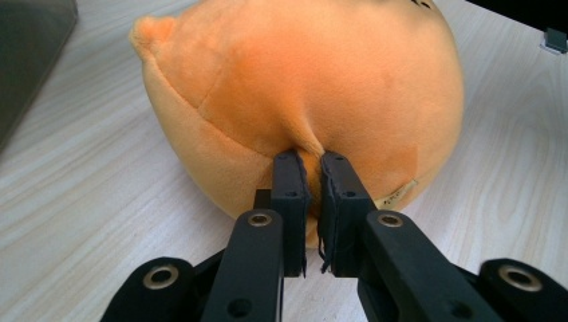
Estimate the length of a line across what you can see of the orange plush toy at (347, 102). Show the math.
Real size ≈ 12.3 cm
Opposite edges: (156, 110), (462, 98)
Apparent size = √((462 - 156)² + (110 - 98)²) = 306 px
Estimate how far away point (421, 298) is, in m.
0.045
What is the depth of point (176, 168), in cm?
16.3
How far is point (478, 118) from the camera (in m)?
0.223
